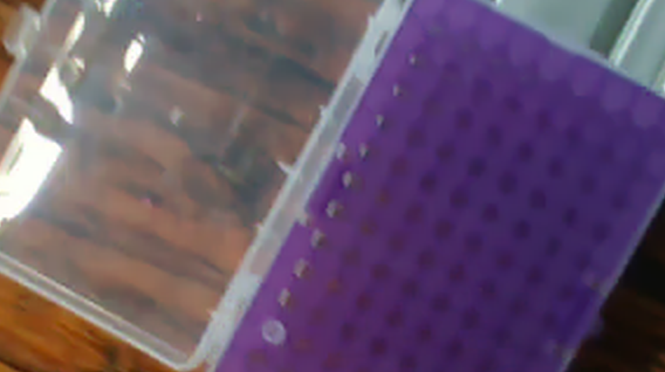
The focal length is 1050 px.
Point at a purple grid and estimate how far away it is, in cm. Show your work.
Location: (460, 272)
Opposite edges: (322, 180), (589, 322)
Size in pixels = sqrt((589 - 322)^2 + (322 - 180)^2) = 302 px
Physical size ≈ 7.8 cm
Distance from the camera = focal length * physical size / size in pixels = 1050 * 7.8 / 302 = 27.1 cm
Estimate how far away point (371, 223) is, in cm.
27.5
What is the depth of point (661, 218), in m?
0.319
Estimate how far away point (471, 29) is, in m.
0.272
